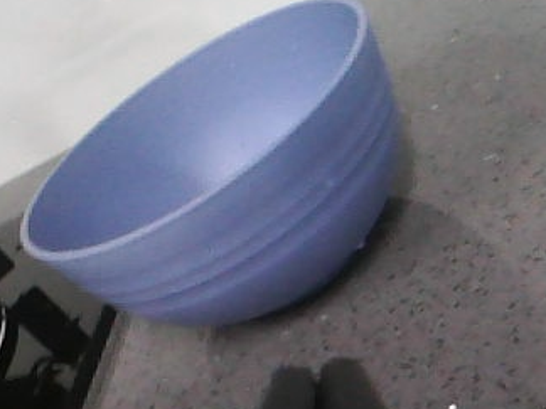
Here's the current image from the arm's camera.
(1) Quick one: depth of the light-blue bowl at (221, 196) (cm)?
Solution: 23.2 centimeters
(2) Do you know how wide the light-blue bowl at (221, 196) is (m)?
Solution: 0.119 meters
